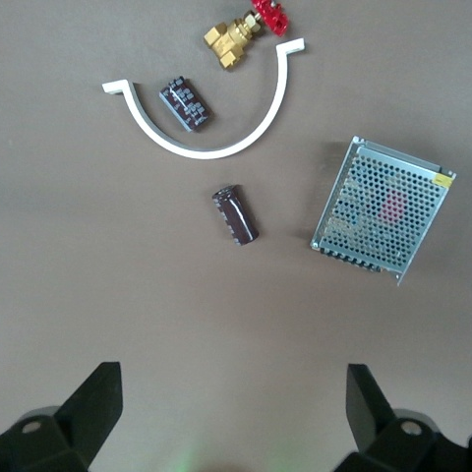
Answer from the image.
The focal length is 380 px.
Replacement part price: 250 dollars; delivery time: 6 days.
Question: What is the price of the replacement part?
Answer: The replacement part costs 250 dollars.

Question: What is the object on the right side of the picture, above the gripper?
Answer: It is a silver metal box with a perforated cover, which looks like a power supply.

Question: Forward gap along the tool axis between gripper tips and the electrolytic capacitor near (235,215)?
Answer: The forward offset of the electrolytic capacitor near (235,215) from the gripper's fingertips along the gripper's pointing direction is 251 mm.

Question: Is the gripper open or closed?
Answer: It is open.

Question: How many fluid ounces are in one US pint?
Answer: 16 fluid ounces

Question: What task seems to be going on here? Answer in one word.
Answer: Grasping

